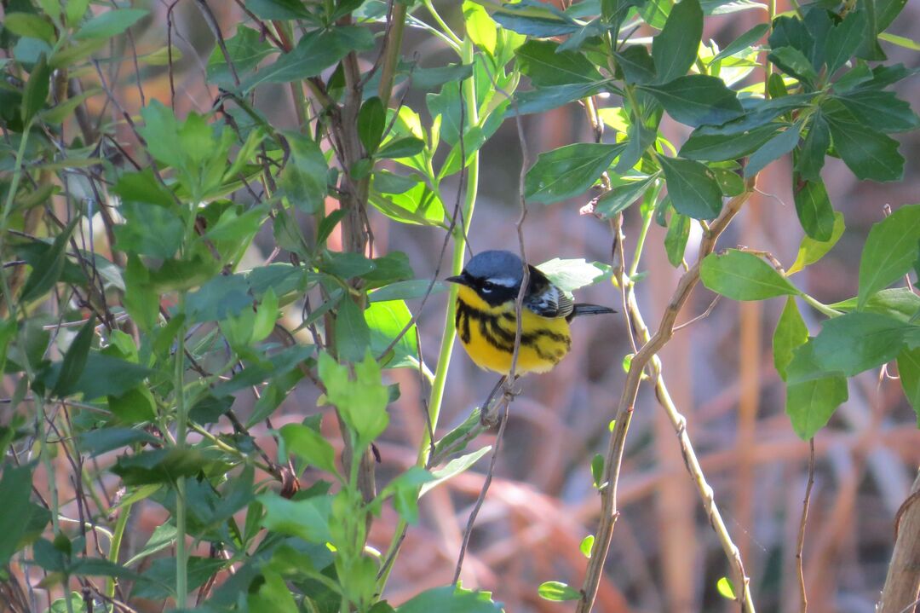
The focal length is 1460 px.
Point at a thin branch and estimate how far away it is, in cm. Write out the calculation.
Pixel: (802, 527)
Endpoints: (802, 611), (813, 436)
Span in pixels = sqrt((813 - 802)^2 + (611 - 436)^2) = 175 px
True span: about 8.4 cm
Depth = focal length * true span / span in pixels = 1460 * 8.4 / 175 = 70.1 cm
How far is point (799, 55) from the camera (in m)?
0.577
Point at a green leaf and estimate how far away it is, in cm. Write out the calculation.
Pixel: (313, 55)
Endpoints: (239, 88), (370, 31)
Span in pixels = sqrt((370 - 239)^2 + (88 - 31)^2) = 143 px
True span: about 5.6 cm
Depth = focal length * true span / span in pixels = 1460 * 5.6 / 143 = 57.2 cm
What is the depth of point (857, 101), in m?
0.575
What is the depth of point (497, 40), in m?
0.712
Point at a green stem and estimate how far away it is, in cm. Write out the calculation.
Pixel: (451, 305)
Endpoints: (382, 591), (469, 43)
Span in pixels = sqrt((469 - 382)^2 + (591 - 43)^2) = 555 px
True span: about 26.8 cm
Depth = focal length * true span / span in pixels = 1460 * 26.8 / 555 = 70.5 cm
